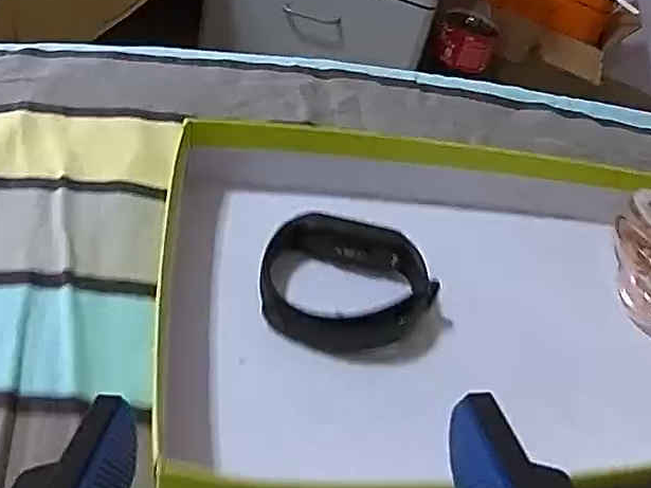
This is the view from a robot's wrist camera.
[request] The black wristband — how wide is it in reality?
[reply] 0.066 meters
